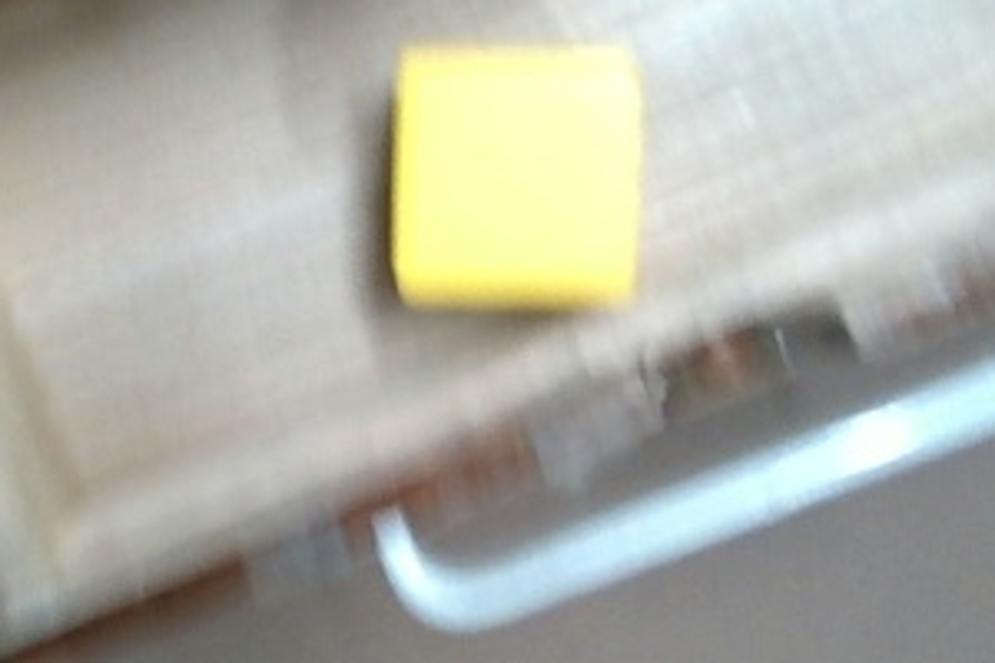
Operator: If the arm reached for the image centre instead of the handle, which way would it need to shift to reach the handle, right or left?
Robot: right
Operator: If one person said the yellow block @ 519,137 is left of the handle and another said the handle is left of the yellow block @ 519,137, which claim would be wrong, the first claim or the second claim?
Robot: the second claim
Operator: If a printer prints this photo starting from its top edge, which of the yellow block @ 519,137 or the handle gets printed first?
Robot: the yellow block
Operator: If the picture were flipped upside down, would the yellow block @ 519,137 be above the handle?
Robot: no
